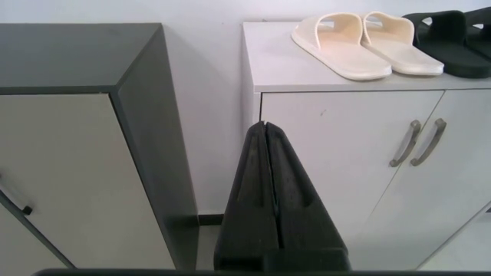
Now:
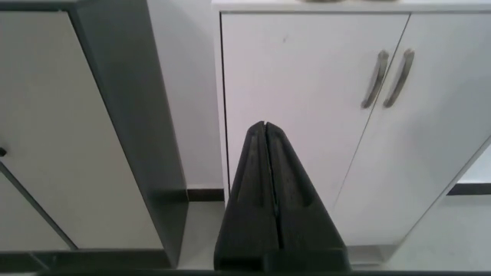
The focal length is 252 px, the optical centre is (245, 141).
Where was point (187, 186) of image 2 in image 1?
[198, 212]
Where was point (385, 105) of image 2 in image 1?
[412, 163]
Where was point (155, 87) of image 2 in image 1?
[174, 129]
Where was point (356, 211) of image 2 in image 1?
[372, 248]
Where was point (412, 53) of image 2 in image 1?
[444, 122]
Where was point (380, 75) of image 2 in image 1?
[412, 140]
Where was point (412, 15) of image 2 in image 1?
[446, 92]
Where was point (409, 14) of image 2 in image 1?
[443, 91]
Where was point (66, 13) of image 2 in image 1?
[106, 94]
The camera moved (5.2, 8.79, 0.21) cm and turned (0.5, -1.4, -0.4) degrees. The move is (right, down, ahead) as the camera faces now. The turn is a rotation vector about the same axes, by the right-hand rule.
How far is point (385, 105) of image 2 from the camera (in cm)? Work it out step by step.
In image 1: (412, 163)
Lens distortion: small
Corrected for the turn = (412, 163) rotated by (-0.5, 1.4, 0.4) degrees = (421, 167)
Shift in y = 167 - 105 = 62 px
Pixels from centre = 167 - 141 = 26 px
Depth = (focal length * move down - pixels from centre * move ahead) / shift = (252 * 8.79 - 26 * 0.21) / 62 = (2215.08 - 5.46) / 62 = 2209.62 / 62 = 35.6 cm
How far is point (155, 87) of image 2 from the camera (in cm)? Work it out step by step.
In image 1: (174, 129)
Lens distortion: small
Corrected for the turn = (174, 129) rotated by (-0.5, 1.4, 0.4) degrees = (181, 131)
Shift in y = 131 - 87 = 44 px
Pixels from centre = 131 - 141 = -10 px
Depth = (focal length * move down - pixels from centre * move ahead) / shift = (252 * 8.79 - (-10) * 0.21) / 44 = (2215.08 - (-2.1)) / 44 = 2217.18 / 44 = 50.4 cm
